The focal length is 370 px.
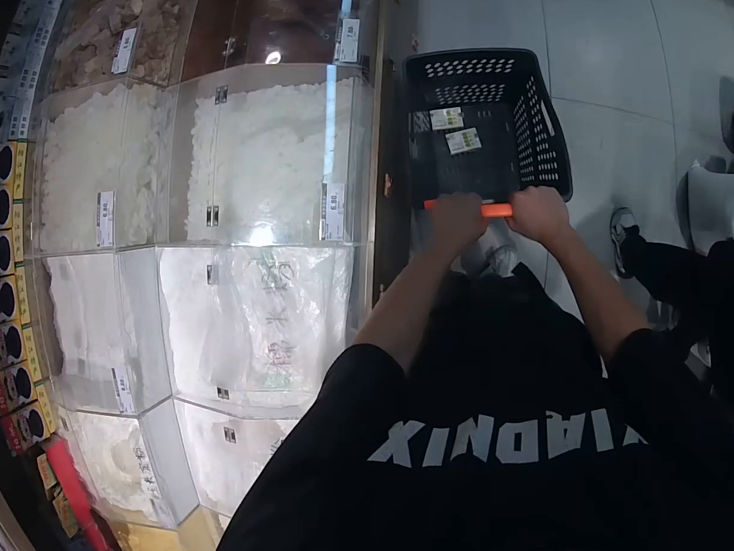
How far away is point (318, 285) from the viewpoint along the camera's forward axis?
0.643 meters

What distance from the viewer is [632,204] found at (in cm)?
122.6

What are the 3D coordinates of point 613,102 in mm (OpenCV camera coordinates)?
(1044, -780, 1201)

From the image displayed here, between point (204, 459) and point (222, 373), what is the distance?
0.985 feet

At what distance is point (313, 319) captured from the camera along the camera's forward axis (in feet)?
2.130

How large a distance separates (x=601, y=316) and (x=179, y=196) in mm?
805

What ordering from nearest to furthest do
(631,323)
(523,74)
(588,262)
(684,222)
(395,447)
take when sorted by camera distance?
(395,447), (631,323), (588,262), (523,74), (684,222)

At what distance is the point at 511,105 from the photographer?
1.184 meters

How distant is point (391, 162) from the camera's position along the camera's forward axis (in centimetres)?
93.4

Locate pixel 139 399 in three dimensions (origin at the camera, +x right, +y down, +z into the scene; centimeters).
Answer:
(-48.2, 24.8, 63.3)

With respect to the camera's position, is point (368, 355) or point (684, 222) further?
point (684, 222)

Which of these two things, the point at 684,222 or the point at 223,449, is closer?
the point at 223,449

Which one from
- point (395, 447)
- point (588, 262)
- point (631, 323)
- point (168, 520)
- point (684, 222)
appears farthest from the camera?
point (684, 222)

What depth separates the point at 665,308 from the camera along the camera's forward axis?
4.001 ft

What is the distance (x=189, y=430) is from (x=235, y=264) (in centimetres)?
43.8

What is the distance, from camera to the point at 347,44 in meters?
0.590

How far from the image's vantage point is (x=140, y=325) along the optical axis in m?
0.640

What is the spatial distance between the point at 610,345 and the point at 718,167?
1618 mm

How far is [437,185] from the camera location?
4.358ft

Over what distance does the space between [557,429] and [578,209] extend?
1333 millimetres

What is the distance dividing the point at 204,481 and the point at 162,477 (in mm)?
161

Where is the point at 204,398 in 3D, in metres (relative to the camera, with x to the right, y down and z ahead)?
(-0.347, 0.251, 0.692)
